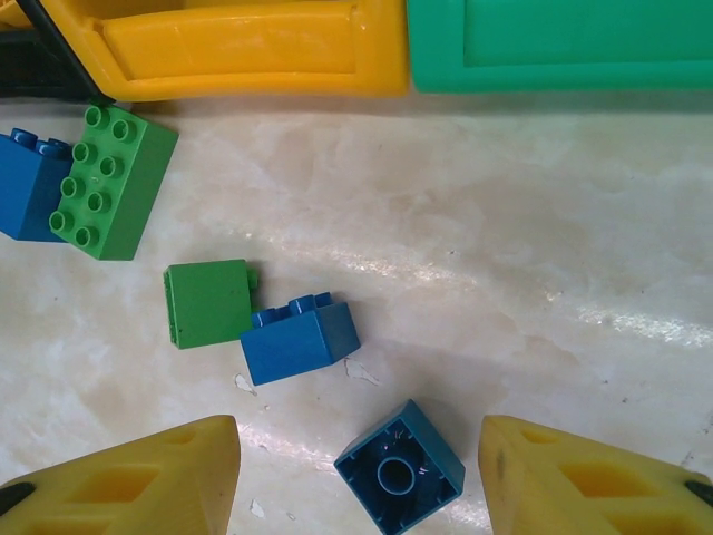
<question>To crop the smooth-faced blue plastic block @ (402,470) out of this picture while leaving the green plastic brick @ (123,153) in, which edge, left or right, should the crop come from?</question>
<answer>Right</answer>
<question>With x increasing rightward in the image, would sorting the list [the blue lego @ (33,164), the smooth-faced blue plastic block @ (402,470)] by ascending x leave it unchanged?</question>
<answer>Yes</answer>
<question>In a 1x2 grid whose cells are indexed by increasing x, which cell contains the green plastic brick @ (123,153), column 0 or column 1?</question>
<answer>Column 0</answer>
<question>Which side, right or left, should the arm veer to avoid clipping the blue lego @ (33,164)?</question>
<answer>Right</answer>
